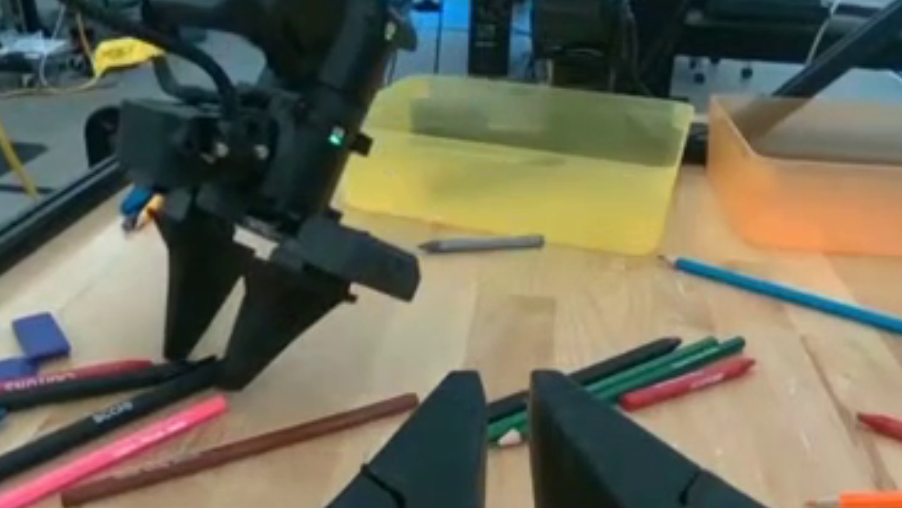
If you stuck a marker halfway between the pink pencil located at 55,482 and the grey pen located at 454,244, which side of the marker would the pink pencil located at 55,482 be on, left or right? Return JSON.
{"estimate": "left"}
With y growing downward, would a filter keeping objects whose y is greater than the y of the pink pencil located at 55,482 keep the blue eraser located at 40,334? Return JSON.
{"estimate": "no"}
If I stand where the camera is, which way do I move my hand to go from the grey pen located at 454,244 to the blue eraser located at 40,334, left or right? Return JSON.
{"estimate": "left"}
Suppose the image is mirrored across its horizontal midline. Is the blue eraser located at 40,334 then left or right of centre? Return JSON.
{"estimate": "left"}
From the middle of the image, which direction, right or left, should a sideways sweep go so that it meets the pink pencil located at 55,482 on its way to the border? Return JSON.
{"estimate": "left"}
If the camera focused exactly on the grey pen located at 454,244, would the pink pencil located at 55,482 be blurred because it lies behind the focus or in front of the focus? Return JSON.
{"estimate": "in front of the focus"}
